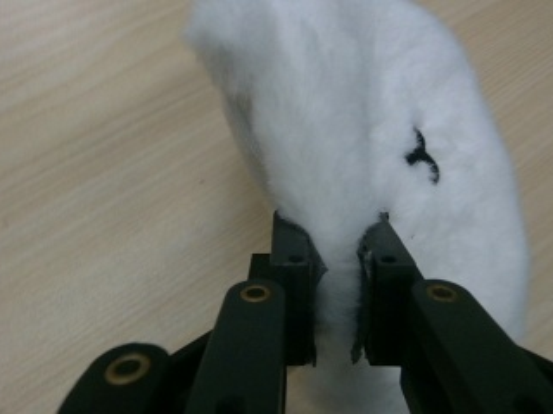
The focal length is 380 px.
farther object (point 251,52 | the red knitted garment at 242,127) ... No red knitted garment in this image.
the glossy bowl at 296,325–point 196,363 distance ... No glossy bowl in view.
the white plush at 379,147 distance from viewpoint ... 129 mm.
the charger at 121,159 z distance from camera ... Charger not visible.
